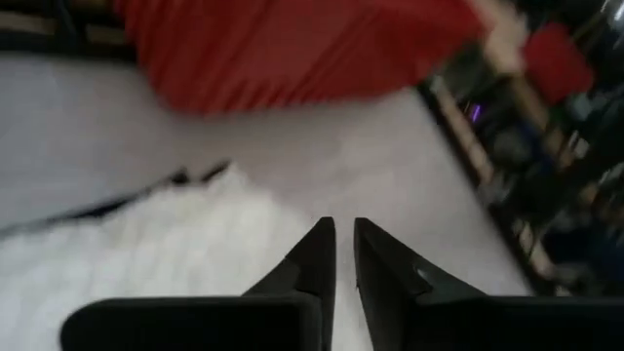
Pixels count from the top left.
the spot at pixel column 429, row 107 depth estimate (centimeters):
79.7
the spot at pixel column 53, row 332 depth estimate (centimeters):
21.5
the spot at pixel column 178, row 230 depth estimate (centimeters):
29.7
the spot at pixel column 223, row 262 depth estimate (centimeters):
30.8
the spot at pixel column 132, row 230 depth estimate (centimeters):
27.4
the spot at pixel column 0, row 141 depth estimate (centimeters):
25.2
